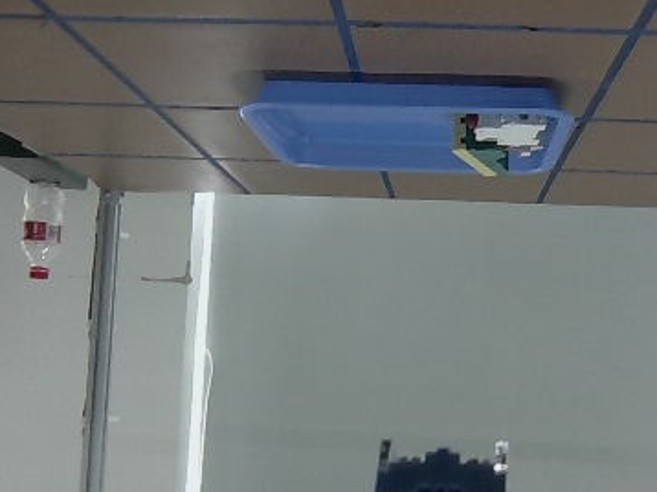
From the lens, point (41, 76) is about 90 centimetres away.
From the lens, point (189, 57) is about 82 centimetres away.
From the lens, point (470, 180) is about 125 centimetres away.
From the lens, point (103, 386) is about 141 centimetres away.
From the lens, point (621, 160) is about 108 centimetres away.
